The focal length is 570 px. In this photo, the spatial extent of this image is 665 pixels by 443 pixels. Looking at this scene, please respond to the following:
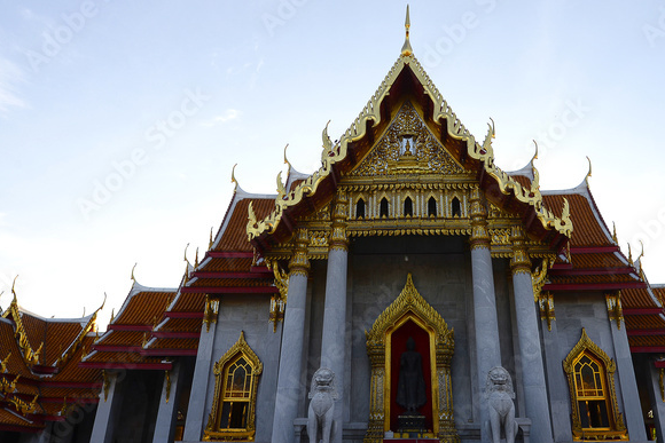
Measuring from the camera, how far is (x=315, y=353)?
14.0m

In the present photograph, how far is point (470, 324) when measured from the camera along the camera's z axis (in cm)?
1377

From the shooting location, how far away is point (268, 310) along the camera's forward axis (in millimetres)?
17625

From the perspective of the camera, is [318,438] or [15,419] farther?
[15,419]

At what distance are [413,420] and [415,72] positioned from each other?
819 cm

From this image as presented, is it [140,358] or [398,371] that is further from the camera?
[140,358]

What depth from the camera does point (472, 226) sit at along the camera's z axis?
12416 mm

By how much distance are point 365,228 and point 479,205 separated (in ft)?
8.74

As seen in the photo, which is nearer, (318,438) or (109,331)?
(318,438)

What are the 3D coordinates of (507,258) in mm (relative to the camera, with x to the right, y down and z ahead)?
(4072, 859, 12784)

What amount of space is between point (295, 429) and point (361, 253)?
16.0 feet

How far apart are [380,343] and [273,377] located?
4.02 metres

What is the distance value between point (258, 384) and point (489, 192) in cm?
853

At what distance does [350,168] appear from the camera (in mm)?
13713

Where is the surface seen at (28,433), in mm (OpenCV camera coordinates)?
(-11909, 8394, 24353)

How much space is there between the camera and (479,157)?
40.5ft

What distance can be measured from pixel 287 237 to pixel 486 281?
4785 millimetres

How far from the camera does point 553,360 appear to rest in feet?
50.5

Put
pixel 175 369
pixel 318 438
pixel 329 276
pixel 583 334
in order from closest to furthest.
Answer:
pixel 318 438 → pixel 329 276 → pixel 583 334 → pixel 175 369

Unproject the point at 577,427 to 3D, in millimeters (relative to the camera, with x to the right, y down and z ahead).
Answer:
(6464, 5438, 14496)

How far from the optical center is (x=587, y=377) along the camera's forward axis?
50.1 ft

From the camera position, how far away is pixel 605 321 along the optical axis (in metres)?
15.9

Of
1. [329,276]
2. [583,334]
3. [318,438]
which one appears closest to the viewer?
[318,438]
